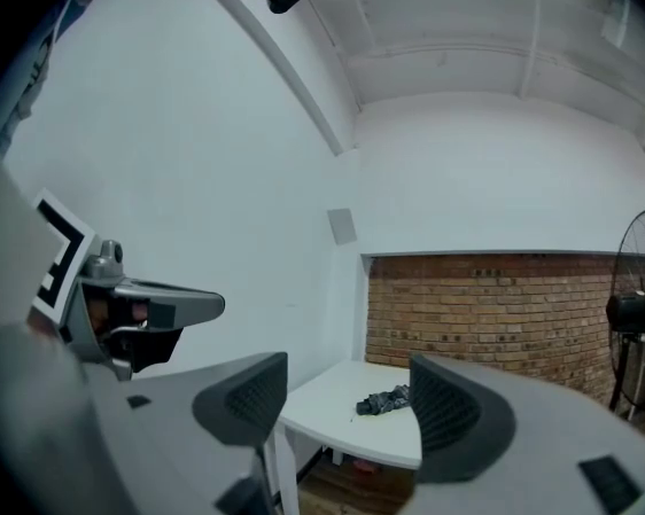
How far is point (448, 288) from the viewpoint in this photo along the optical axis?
2.958 ft

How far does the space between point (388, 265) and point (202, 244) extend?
1055mm

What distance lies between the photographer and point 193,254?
41.4 centimetres

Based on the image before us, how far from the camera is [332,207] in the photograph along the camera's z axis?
105.2cm

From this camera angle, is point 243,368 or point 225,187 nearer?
point 243,368

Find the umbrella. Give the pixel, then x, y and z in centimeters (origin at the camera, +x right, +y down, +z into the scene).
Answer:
(385,402), at (17.6, 43.4, 39.7)

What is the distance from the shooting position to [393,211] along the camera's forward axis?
3.479ft

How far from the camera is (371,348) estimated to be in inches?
40.67

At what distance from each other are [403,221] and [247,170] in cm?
89.4

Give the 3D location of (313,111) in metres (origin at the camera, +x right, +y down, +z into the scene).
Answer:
(-0.076, -0.879, 0.889)

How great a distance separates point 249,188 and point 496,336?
146.7 centimetres

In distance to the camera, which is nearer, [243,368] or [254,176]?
[243,368]

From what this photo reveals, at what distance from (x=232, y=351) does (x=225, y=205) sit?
446mm

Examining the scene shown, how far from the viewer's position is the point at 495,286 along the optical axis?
0.747 meters

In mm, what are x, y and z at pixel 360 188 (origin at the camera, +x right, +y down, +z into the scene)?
(277, -518, 1229)

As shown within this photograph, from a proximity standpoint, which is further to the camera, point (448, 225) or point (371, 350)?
point (371, 350)

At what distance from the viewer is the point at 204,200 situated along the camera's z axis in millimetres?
444

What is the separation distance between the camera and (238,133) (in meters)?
0.524
